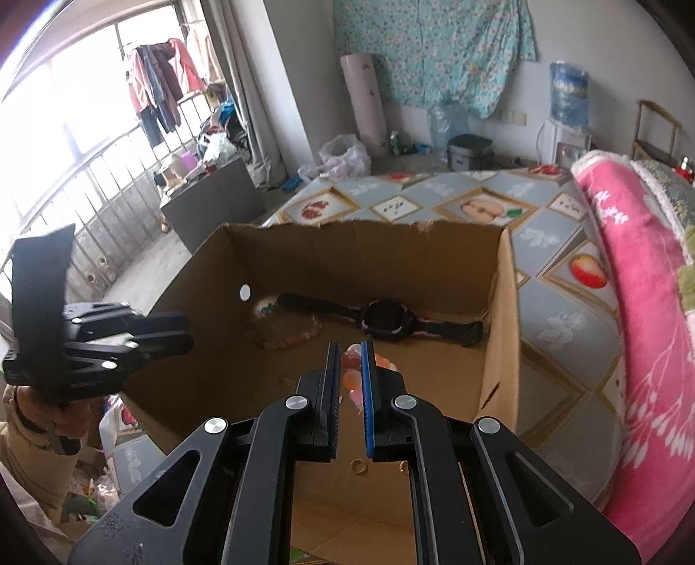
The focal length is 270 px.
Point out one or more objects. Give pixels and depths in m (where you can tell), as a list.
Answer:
- dark watch (382,324): 0.260 m
- pink bead bracelet (350,369)

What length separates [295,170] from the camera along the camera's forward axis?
1.68 meters

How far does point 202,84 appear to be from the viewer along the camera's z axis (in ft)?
4.50

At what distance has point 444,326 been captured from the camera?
245mm

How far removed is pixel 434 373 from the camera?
0.737 feet

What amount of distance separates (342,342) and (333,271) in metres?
0.07

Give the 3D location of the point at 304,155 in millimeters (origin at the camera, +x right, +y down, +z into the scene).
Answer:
(-328, -846, 1565)

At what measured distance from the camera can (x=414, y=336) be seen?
0.26 m

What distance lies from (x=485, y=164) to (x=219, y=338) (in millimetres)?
1484

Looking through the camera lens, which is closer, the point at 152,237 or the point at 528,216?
the point at 528,216

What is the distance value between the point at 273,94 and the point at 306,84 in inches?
8.31

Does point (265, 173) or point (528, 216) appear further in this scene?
point (265, 173)

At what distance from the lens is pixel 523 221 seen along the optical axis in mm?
320

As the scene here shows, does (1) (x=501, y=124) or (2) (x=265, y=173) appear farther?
(2) (x=265, y=173)

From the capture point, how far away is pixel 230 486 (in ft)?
0.17

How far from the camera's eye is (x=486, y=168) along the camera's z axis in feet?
4.11

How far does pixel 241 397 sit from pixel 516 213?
435 mm

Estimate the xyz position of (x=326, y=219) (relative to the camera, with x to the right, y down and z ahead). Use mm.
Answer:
(-48, -113, 441)
